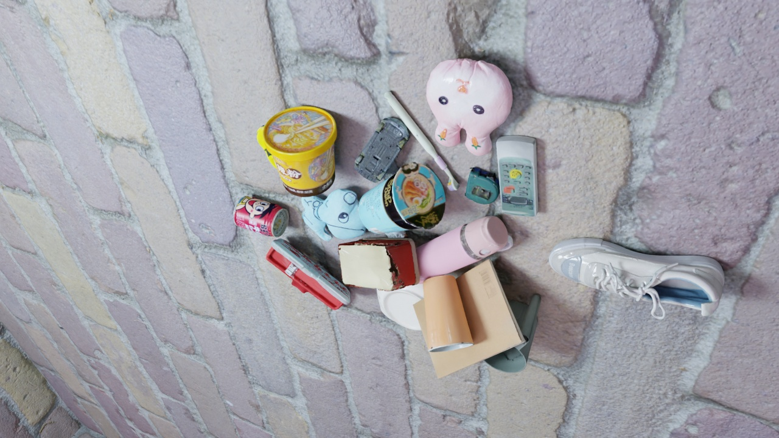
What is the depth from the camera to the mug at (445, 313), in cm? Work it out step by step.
Edge pixels: (433, 276), (452, 350)
Real size across the view ≈ 13.2 cm
Size in pixels = √((452 - 433)² + (350 - 276)²) = 76 px
Focal length ≈ 560 px
Depth = focal length × real size / size in pixels = 560 × 13.2 / 76 = 97.3 cm
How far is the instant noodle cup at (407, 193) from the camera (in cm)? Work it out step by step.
Edge pixels: (358, 201), (445, 201)
Real size across the view ≈ 14.4 cm
Size in pixels = 445 - 358 = 87 px
Depth = focal length × real size / size in pixels = 560 × 14.4 / 87 = 92.7 cm
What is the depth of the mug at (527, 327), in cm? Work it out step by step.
Edge pixels: (534, 294), (502, 371)
Real size across the view ≈ 14.8 cm
Size in pixels = √((534 - 502)² + (371 - 294)²) = 83 px
Depth = focal length × real size / size in pixels = 560 × 14.8 / 83 = 99.9 cm
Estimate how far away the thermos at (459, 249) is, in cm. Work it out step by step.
Edge pixels: (418, 265), (506, 228)
Real size across the view ≈ 16.5 cm
Size in pixels = √((506 - 418)² + (265 - 228)²) = 95 px
Depth = focal length × real size / size in pixels = 560 × 16.5 / 95 = 97.3 cm
